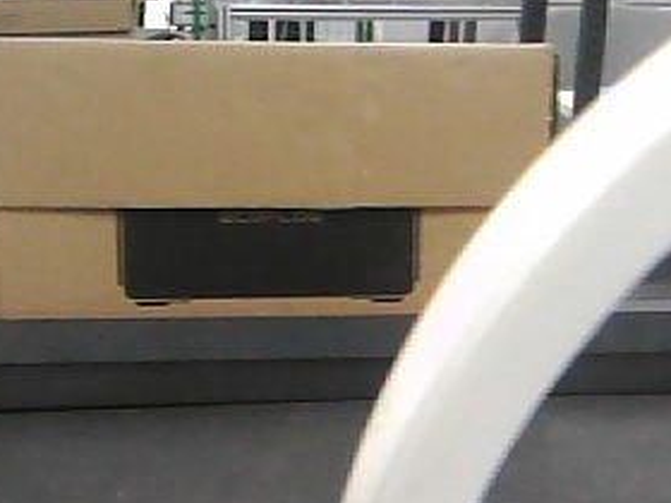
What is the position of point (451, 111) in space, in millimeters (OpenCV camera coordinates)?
(93, -111, 952)

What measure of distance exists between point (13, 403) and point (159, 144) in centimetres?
23.9

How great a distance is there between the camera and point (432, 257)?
985 millimetres

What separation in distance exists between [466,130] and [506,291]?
885mm

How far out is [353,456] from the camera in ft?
2.934

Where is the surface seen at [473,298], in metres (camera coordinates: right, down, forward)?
(0.010, 0.003, 0.084)

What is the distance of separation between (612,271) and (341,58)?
855mm

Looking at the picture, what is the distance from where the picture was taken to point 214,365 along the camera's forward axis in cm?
96.2

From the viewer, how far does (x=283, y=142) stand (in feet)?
3.081

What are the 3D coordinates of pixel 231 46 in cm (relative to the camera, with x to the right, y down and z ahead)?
(-7.9, -15.4, 90.6)

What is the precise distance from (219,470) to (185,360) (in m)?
0.115

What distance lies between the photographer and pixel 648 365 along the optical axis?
1.009 m

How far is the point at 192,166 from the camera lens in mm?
933

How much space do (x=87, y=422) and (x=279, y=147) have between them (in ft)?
0.881

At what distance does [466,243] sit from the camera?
0.989 metres

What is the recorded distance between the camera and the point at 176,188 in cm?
93.5

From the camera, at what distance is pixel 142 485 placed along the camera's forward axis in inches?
33.49

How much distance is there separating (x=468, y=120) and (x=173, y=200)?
24.3 cm
